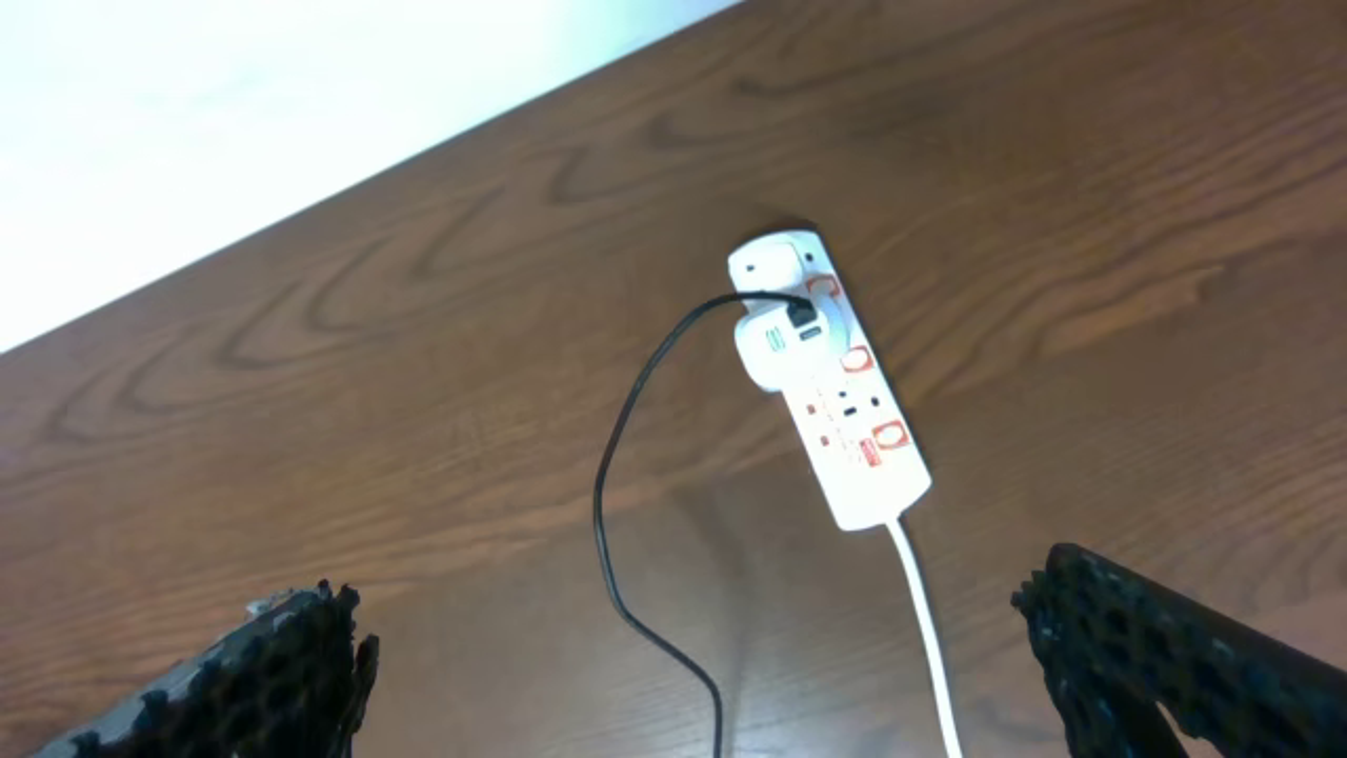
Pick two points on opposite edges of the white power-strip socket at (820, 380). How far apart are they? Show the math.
Real size ≈ 6.6 cm
Endpoints: (784, 397), (875, 357)
Size in pixels = √((875 − 784)² + (397 − 357)²) = 99 px
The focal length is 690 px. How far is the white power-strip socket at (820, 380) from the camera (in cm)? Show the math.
Depth = focal length × real size / size in pixels = 690 × 6.6 / 99 = 46.0 cm
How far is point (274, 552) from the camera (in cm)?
55.4
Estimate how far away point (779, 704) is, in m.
0.446
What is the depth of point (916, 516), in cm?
45.1
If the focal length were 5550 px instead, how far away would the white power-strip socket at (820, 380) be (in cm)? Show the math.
Depth = focal length × real size / size in pixels = 5550 × 6.6 / 99 = 370.0 cm
